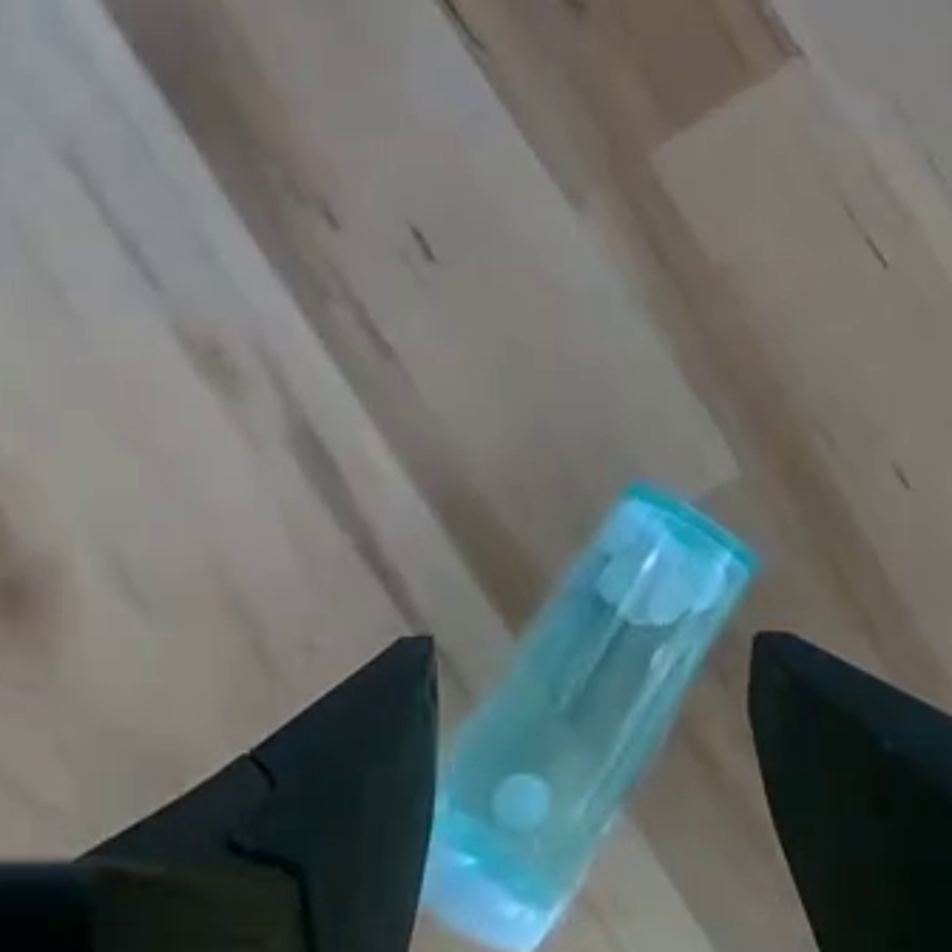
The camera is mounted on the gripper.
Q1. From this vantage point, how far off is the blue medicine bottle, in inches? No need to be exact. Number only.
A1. 5

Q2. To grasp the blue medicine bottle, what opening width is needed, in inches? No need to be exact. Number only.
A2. 1

